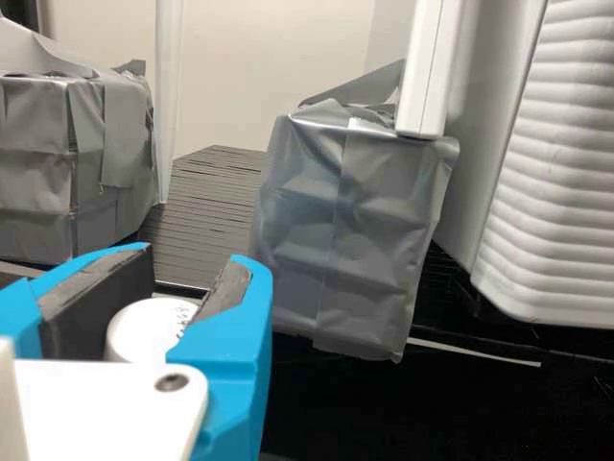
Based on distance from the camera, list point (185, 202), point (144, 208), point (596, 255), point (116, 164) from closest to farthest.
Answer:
point (596, 255) < point (116, 164) < point (144, 208) < point (185, 202)

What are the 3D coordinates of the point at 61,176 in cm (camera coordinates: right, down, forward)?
(-14.3, -3.2, 24.8)

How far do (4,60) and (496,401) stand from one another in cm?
37.0

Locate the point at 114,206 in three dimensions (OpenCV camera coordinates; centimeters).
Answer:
(-13.4, -1.7, 29.4)

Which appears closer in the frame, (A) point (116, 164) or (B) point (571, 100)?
(B) point (571, 100)

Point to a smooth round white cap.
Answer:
(149, 331)

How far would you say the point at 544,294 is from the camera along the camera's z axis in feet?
0.593

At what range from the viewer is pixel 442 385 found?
9.96 inches

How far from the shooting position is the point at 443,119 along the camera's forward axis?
0.581 feet

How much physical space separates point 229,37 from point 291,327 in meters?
0.809

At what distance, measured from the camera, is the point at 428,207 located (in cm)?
19.6

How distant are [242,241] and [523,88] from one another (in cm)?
23.0

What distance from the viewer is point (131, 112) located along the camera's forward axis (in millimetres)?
303

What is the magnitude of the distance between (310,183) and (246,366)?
0.138 metres

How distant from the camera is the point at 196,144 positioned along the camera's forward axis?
97.9cm

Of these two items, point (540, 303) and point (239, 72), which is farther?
point (239, 72)

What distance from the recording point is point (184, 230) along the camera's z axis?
357 millimetres

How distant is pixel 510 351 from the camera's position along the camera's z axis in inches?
9.87
